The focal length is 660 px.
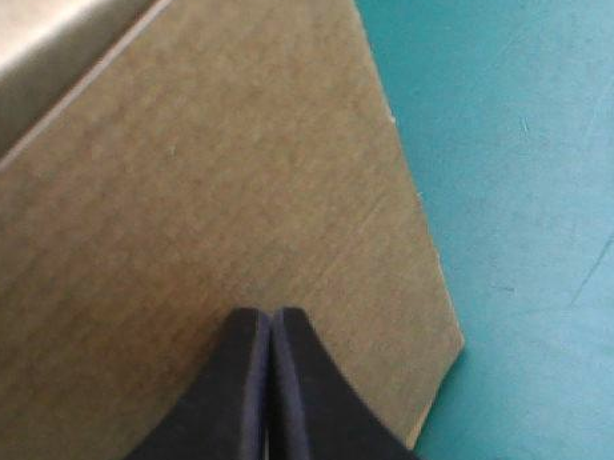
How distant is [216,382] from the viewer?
9.2 centimetres

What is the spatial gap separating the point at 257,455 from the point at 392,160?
7.2cm

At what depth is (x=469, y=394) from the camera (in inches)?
9.37

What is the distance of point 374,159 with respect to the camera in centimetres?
13.2

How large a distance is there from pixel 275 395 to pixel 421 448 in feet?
0.50

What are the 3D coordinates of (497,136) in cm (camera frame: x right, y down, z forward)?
(7.6, -3.8, 26.9)

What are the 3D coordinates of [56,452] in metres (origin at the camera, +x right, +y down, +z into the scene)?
(-0.038, 0.034, 0.101)

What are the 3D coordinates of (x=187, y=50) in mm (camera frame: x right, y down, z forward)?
(-15, -23, 83)

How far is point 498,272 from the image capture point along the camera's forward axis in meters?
0.25

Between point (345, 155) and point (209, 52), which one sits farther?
point (345, 155)

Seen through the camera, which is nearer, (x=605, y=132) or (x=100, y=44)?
(x=100, y=44)

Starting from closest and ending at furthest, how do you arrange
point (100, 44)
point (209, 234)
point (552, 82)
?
point (100, 44), point (209, 234), point (552, 82)

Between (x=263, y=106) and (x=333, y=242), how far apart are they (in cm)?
4.4

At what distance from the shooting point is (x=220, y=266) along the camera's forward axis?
4.34 inches

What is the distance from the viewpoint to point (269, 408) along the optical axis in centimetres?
10.6

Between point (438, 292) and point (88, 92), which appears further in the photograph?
point (438, 292)

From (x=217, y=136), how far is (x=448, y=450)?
0.17 meters

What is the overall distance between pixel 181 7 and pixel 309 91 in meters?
0.03

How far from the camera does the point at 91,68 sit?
0.243 ft

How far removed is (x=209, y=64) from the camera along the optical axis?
3.44 inches

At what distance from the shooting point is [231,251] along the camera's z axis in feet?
0.36

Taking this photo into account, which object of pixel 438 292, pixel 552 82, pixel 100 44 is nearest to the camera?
pixel 100 44

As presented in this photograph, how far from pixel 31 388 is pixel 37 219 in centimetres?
2.7
